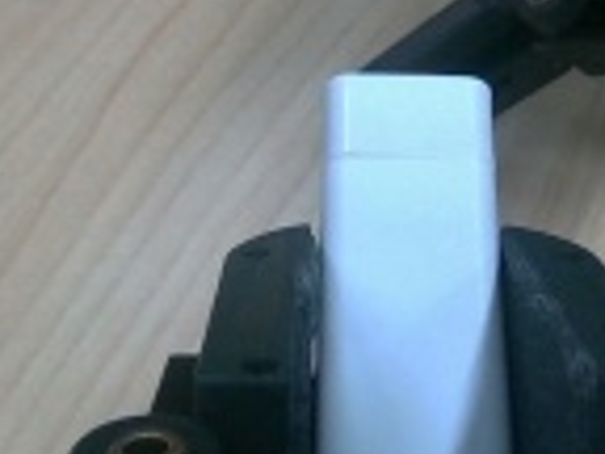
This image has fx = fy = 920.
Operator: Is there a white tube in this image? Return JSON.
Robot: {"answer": true}
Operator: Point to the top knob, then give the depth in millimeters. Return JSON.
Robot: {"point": null, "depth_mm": null}
